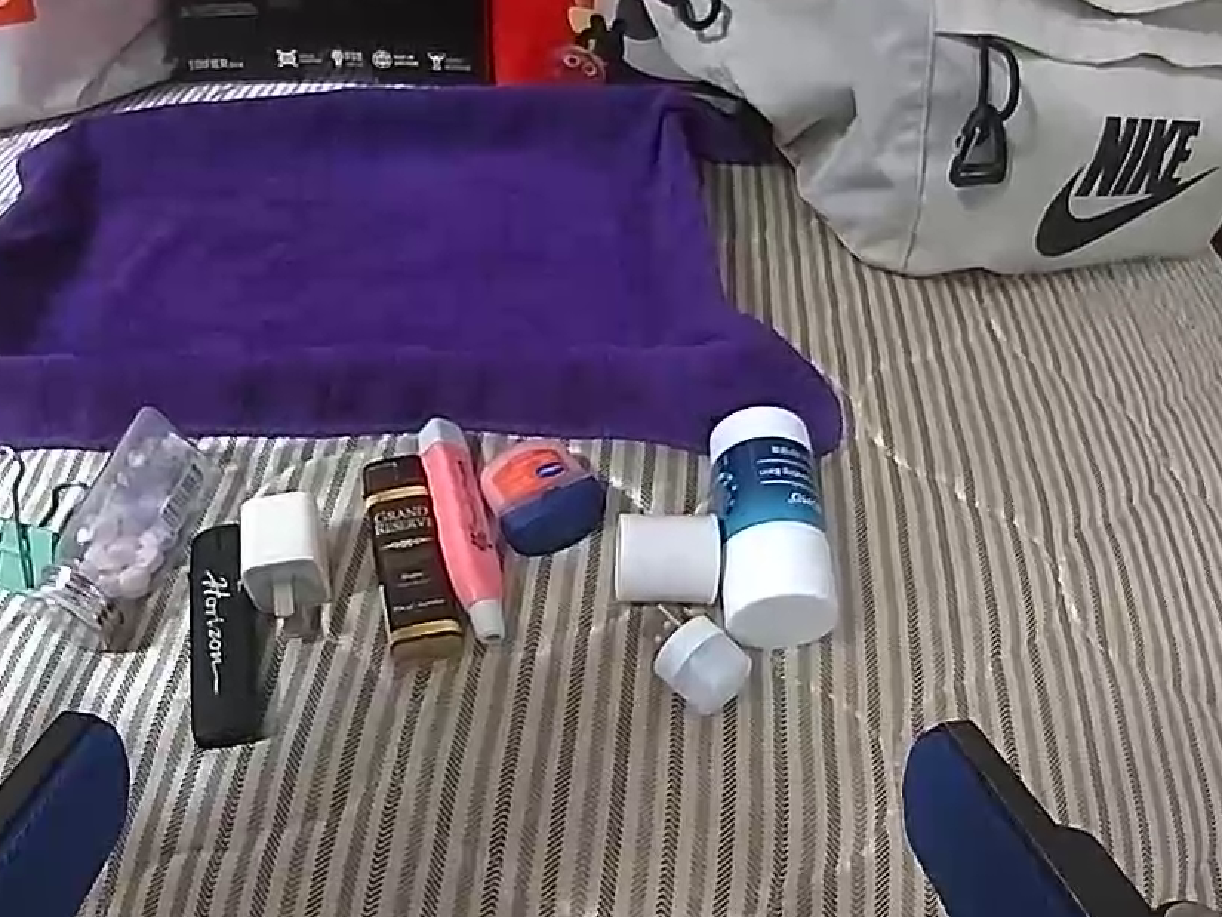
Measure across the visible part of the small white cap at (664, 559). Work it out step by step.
True size ≈ 3.4 cm
Edges: (613, 559), (721, 561)
Size in pixels = sqrt((721 - 613)^2 + (561 - 559)^2) = 108 px
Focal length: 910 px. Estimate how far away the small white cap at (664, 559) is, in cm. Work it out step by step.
Depth = focal length * true size / size in pixels = 910 * 3.4 / 108 = 28.6 cm
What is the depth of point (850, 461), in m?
0.332
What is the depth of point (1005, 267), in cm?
38.5
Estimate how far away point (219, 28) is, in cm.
51.4
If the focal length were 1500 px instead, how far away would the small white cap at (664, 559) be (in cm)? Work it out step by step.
Depth = focal length * true size / size in pixels = 1500 * 3.4 / 108 = 47.2 cm
